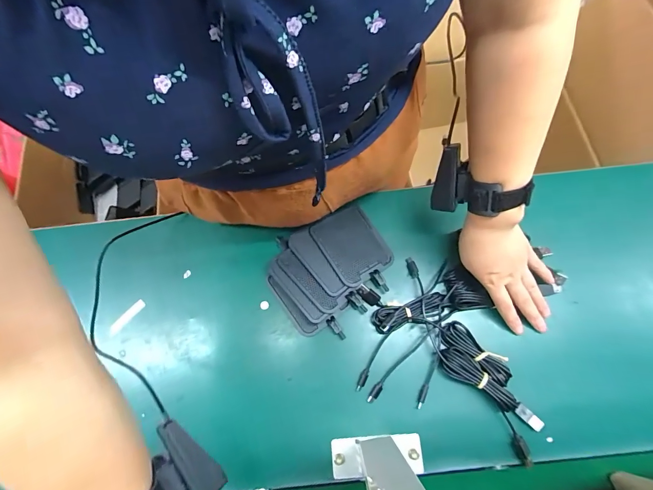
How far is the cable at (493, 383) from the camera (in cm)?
40.9
